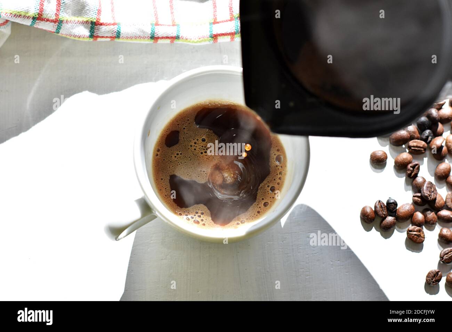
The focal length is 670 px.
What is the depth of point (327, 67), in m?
0.267
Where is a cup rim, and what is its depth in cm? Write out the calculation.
Pixel: (148, 185)
Edge pixels: (151, 104), (259, 231)
Size in the image = √((259 − 151)² + (231 − 104)²) = 167 px
Real size ≈ 8.1 cm
Depth = focal length × real size / size in the image = 670 × 8.1 / 167 = 32.5 cm
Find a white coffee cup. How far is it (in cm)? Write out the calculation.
Pixel: (153, 127)
Edge pixels: (162, 92), (258, 232)
Size in the image = √((258 − 162)² + (232 − 92)²) = 170 px
Real size ≈ 8.4 cm
Depth = focal length × real size / size in the image = 670 × 8.4 / 170 = 33.1 cm
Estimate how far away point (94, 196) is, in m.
0.385
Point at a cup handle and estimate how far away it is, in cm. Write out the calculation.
Pixel: (130, 219)
Edge pixels: (109, 235), (148, 205)
Size in the image = √((148 − 109)² + (235 − 205)²) = 49 px
Real size ≈ 2.4 cm
Depth = focal length × real size / size in the image = 670 × 2.4 / 49 = 32.8 cm
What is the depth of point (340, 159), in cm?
39.3
